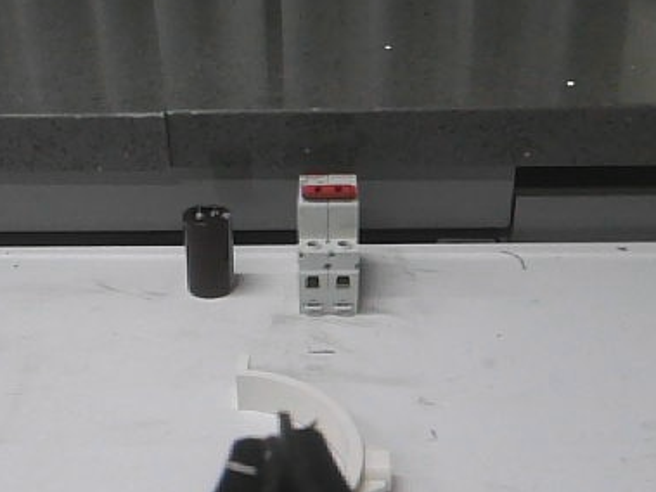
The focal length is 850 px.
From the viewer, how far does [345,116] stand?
0.549m

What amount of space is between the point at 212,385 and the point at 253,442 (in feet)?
1.113

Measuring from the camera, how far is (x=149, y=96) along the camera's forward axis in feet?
1.919

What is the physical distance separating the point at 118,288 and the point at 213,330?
0.272 feet

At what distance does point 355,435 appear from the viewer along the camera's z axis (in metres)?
0.375

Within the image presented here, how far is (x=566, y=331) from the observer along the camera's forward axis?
48.8 centimetres

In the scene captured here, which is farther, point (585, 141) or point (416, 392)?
point (585, 141)

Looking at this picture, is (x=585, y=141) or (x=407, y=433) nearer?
(x=407, y=433)

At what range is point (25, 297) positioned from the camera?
52.6cm

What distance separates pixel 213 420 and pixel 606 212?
0.315m

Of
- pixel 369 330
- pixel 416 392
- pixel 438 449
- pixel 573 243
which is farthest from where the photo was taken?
pixel 573 243

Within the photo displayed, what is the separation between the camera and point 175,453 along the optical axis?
39.3 cm

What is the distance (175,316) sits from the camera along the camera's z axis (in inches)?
19.84

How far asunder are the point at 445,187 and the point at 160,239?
0.659 feet

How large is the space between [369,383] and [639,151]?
0.245m

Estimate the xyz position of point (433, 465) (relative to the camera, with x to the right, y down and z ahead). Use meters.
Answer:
(0.047, 0.098, 0.386)

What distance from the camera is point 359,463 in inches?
14.22

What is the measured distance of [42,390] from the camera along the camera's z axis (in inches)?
17.21

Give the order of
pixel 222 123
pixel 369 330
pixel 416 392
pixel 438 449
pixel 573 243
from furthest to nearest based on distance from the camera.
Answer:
pixel 573 243 > pixel 222 123 > pixel 369 330 > pixel 416 392 > pixel 438 449

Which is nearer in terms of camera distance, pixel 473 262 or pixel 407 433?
pixel 407 433

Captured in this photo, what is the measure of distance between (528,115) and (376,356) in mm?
191

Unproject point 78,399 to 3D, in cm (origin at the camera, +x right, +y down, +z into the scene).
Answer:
(-12.8, 7.9, 43.0)

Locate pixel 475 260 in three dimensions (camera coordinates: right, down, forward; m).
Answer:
(0.096, 0.010, 0.565)
